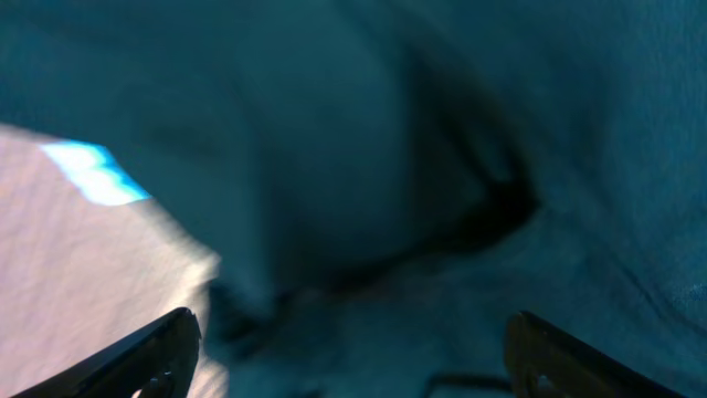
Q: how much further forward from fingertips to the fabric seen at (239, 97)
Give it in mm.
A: 74
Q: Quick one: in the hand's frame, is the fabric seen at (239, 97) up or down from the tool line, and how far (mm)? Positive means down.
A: -48
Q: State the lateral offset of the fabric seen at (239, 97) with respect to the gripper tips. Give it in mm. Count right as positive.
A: -45
